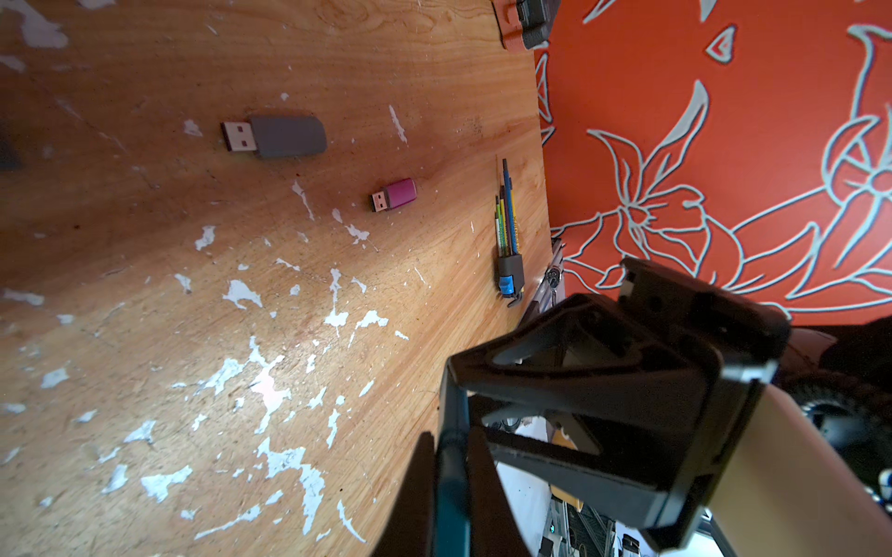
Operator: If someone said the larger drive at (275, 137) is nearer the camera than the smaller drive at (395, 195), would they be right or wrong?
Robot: right
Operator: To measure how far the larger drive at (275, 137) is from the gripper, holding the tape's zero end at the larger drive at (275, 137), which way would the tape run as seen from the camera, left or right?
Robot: right
